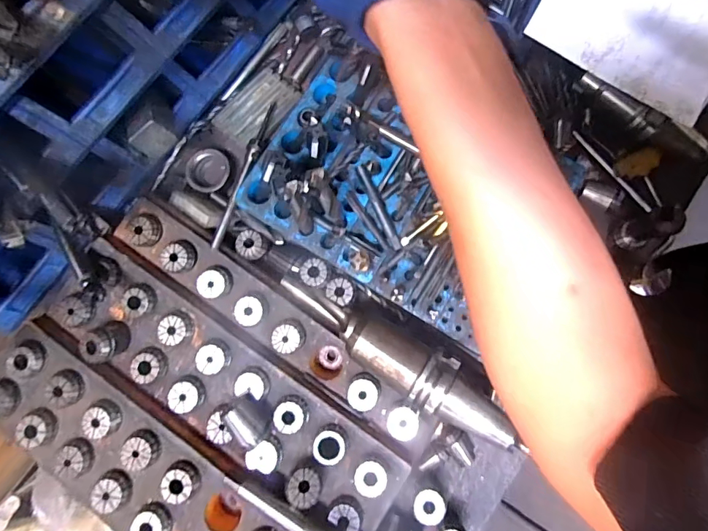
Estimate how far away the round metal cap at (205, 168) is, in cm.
50.2
